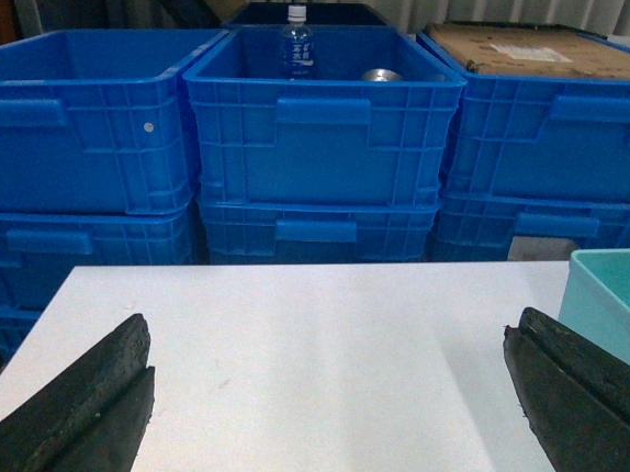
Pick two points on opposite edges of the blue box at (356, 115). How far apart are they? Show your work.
Physical span ≈ 28.9 cm
Endpoints: (196, 113), (450, 117)
Span in pixels = sqrt((450 - 196)^2 + (117 - 113)^2) = 254 px
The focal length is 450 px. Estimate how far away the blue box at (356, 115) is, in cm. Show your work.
Depth = focal length * physical span / span in pixels = 450 * 28.9 / 254 = 51.2 cm
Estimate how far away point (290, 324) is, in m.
0.458
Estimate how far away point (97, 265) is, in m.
0.561
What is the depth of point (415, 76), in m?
0.659
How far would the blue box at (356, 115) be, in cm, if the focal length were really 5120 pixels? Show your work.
Depth = focal length * physical span / span in pixels = 5120 * 28.9 / 254 = 582.6 cm
